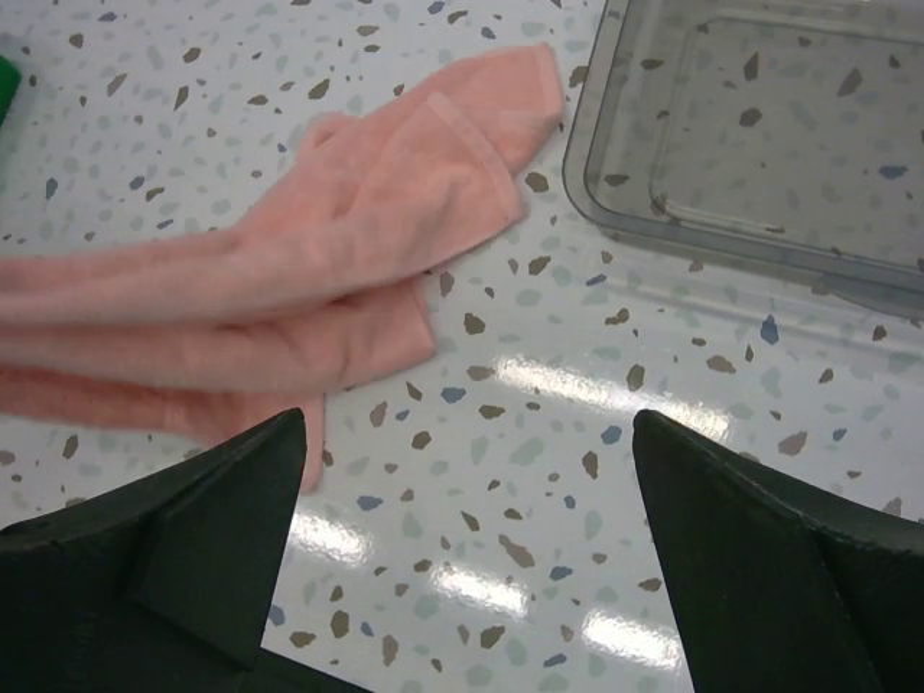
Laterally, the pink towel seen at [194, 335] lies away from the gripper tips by 22.2cm left.
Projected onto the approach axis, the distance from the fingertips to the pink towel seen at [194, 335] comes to 21.9cm.
